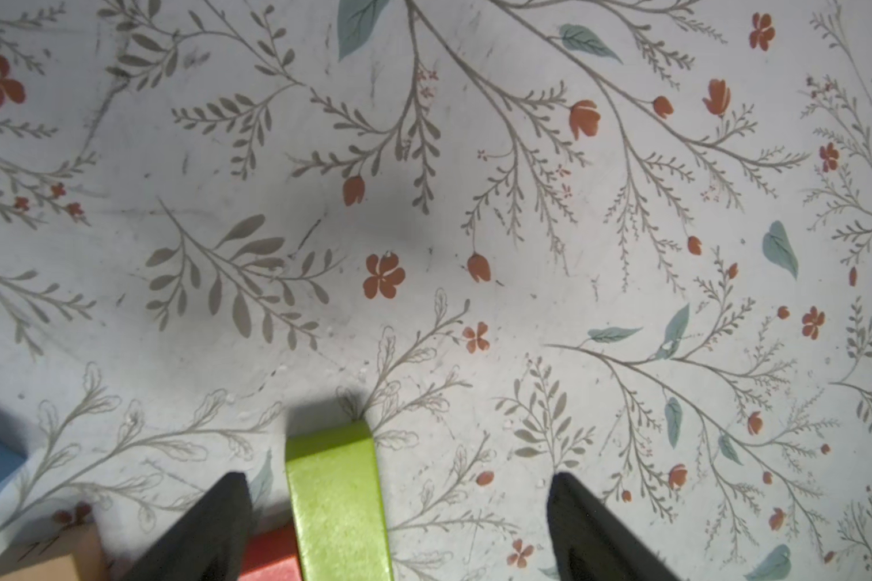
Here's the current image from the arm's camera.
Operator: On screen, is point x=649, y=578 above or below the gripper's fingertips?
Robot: Point x=649, y=578 appears below the gripper's fingertips in the camera image.
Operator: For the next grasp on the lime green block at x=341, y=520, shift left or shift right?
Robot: Left, no doubt.
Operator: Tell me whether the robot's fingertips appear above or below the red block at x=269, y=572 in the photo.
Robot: In the photo, the robot's fingertips are above the red block at x=269, y=572.
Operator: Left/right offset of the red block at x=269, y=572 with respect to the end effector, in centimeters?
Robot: 4.2 centimeters to the left or so.
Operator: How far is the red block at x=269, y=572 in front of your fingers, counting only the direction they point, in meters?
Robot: Approx. 0.009 meters.
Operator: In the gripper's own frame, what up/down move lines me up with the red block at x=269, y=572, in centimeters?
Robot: The TCP, moving up or down in the gripper's own frame to center on the red block at x=269, y=572, needs to go 5.2 centimeters down.
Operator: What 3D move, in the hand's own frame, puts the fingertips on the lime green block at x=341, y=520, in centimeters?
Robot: Go 1.9 centimeters to the left, 4.2 centimeters down and 2.0 centimeters forward.
